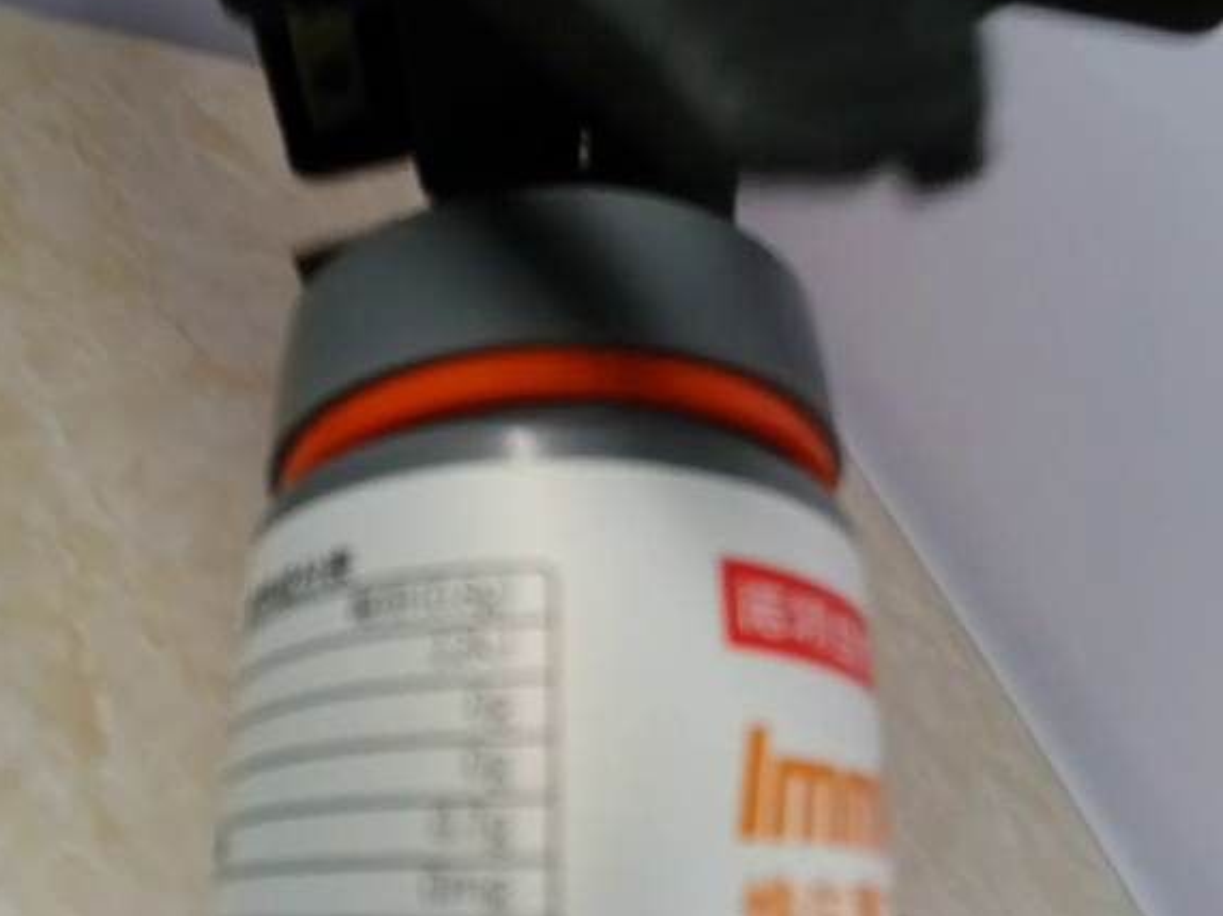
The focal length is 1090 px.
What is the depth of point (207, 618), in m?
0.37
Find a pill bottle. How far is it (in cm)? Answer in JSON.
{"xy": [558, 681], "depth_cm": 6.2}
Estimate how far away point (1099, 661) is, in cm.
60.2
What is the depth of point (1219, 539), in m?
0.55
